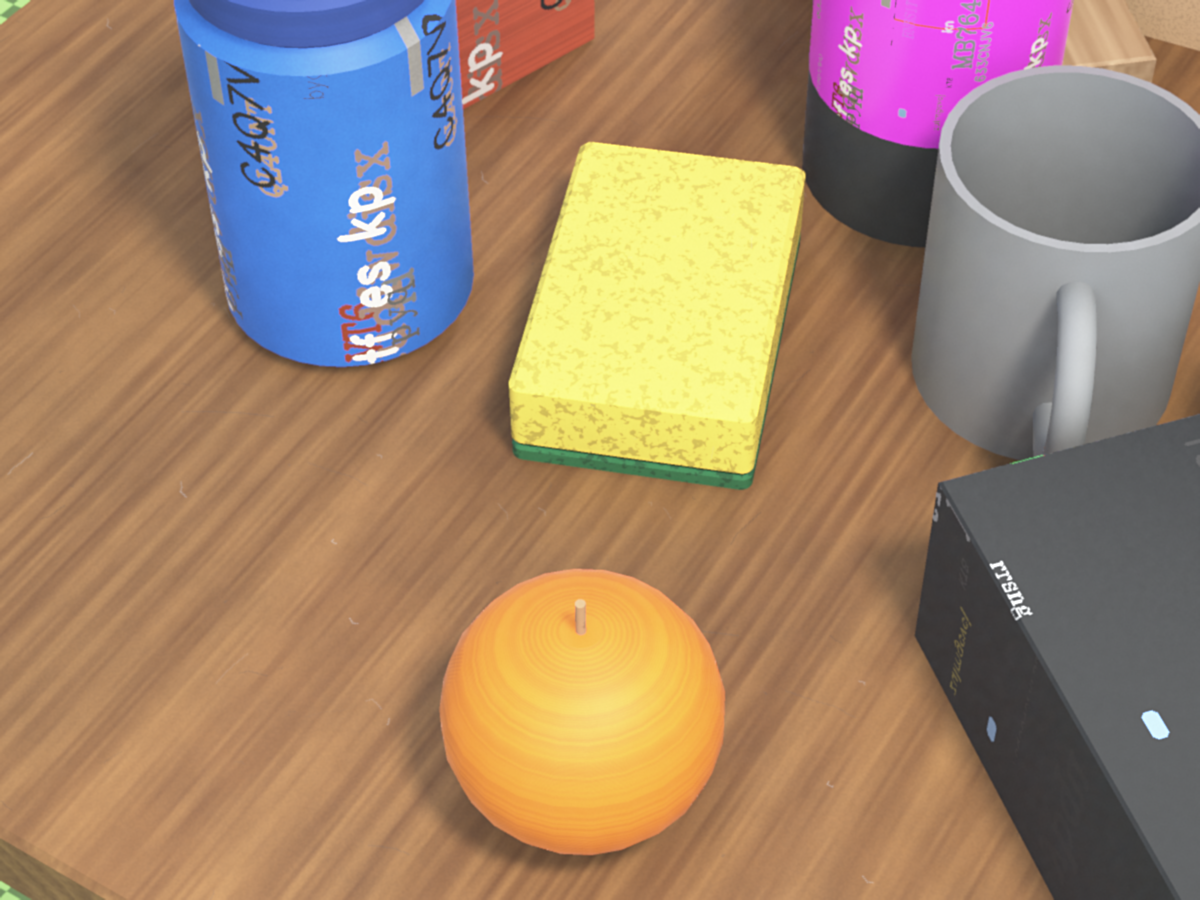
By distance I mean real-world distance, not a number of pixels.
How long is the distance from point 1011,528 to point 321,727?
7.18 inches

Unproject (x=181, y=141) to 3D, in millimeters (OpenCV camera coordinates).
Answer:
(-135, -100, 747)

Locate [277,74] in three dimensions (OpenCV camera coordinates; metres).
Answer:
(-0.083, -0.096, 0.591)

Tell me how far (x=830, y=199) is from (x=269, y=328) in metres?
0.179

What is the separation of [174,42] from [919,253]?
0.264m

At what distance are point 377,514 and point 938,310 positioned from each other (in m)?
0.165

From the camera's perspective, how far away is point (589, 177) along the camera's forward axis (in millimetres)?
687

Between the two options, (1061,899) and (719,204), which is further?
(719,204)

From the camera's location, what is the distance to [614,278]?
658mm

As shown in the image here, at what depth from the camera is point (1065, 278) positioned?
59.8cm

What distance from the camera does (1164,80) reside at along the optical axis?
0.763 m

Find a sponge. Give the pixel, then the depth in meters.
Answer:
(659, 316), 0.648 meters

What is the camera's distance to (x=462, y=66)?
742 millimetres

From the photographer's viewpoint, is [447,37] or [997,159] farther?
[997,159]

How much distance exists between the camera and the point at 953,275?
0.624 meters

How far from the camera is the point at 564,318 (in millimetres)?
647

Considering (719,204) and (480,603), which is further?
(719,204)

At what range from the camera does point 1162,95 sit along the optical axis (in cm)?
63.1
